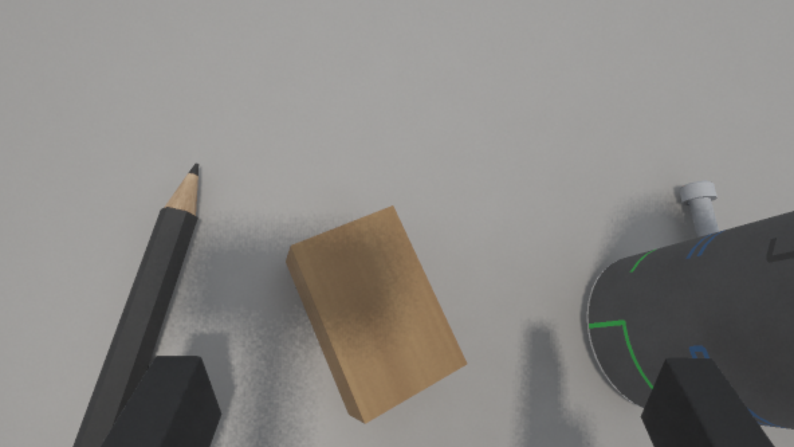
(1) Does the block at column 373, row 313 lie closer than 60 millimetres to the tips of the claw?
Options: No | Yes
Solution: Yes
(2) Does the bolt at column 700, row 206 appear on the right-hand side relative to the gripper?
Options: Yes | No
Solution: Yes
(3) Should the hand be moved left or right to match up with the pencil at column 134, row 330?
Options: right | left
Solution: left
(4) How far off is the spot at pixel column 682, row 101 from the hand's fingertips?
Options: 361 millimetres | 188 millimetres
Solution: 188 millimetres
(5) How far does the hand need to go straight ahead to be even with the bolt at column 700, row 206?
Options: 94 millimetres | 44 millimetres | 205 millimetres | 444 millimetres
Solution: 94 millimetres
